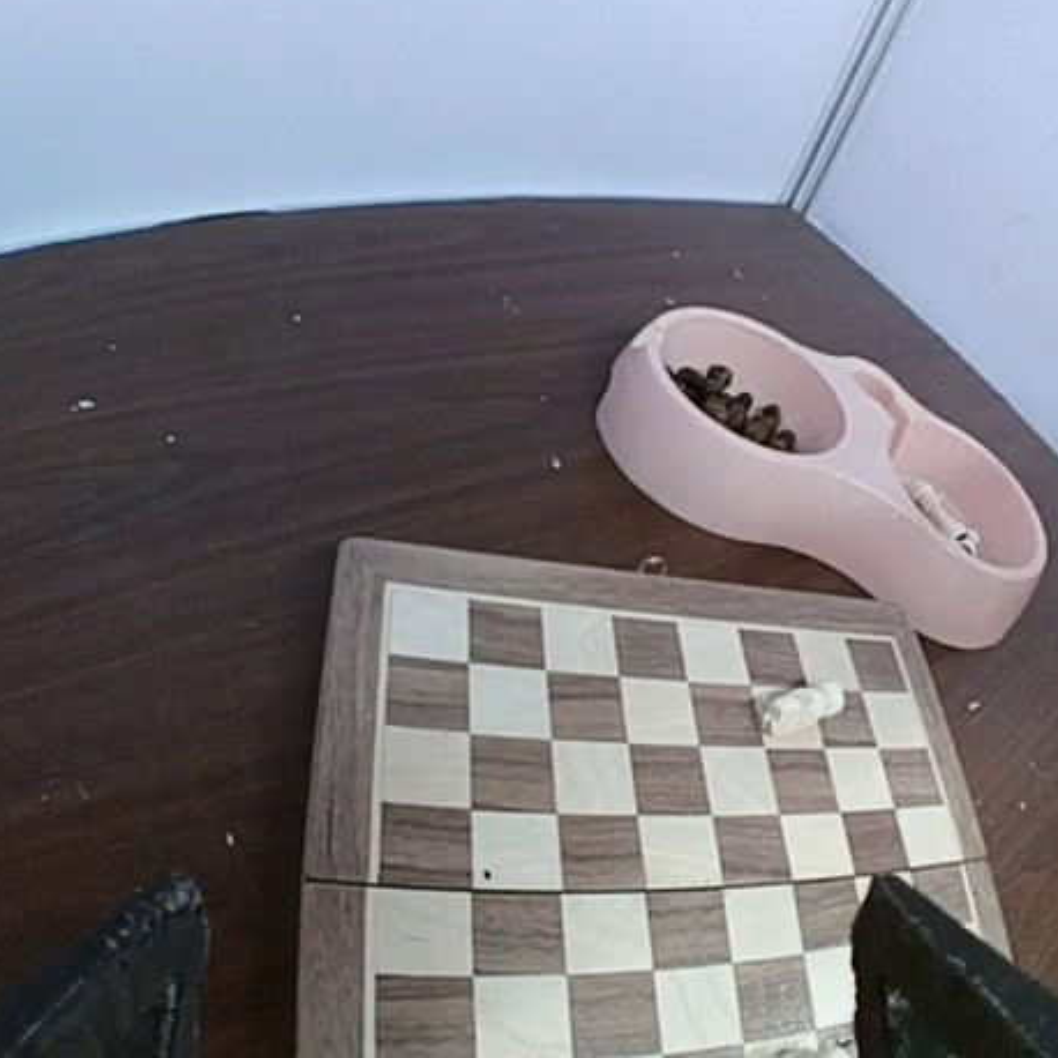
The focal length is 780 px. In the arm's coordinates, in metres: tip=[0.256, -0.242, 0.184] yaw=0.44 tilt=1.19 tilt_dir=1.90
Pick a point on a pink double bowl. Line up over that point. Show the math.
Pink double bowl: pixel (830, 502)
Spot straight below the gripper: (396, 1029)
Error right in the picture ~ 0.203 m
Error up in the picture ~ 0.258 m
Picture right, in the arm's axes = (cos(yaw), sin(yaw)) = (cos(0.44), sin(0.44)) = (0.905, 0.426)
Picture up, in the arm's axes = (-sin(yaw), cos(yaw)) = (-0.426, 0.905)
Move = error right * picture right + error up * picture up = 0.203 * (0.905, 0.426) + 0.258 * (-0.426, 0.905) = (0.074, 0.320) m
New position = tip + move = (0.256, -0.242) + (0.074, 0.320) = (0.330, 0.078) m
Length of the move = sqrt(0.074**2 + 0.320**2) = 0.328 m
Lined up before moving (within 0.02 m)? 0.328 >= 0.02, so no
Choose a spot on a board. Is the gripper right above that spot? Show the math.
Board: pixel (567, 855)
Spot straight below the gripper: (396, 1029)
Error right in the picture ~ 0.053 m
Error up in the picture ~ 0.063 m
Picture right, in the arm's axes = (cos(yaw), sin(yaw)) = (cos(0.44), sin(0.44)) = (0.905, 0.426)
Picture up, in the arm's axes = (-sin(yaw), cos(yaw)) = (-0.426, 0.905)
Move = error right * picture right + error up * picture up = 0.053 * (0.905, 0.426) + 0.063 * (-0.426, 0.905) = (0.021, 0.080) m
New position = tip + move = (0.256, -0.242) + (0.021, 0.080) = (0.277, -0.162) m
Length of the move = sqrt(0.021**2 + 0.080**2) = 0.083 m
Lined up (within 0.02 m)? 0.083 >= 0.02, so no
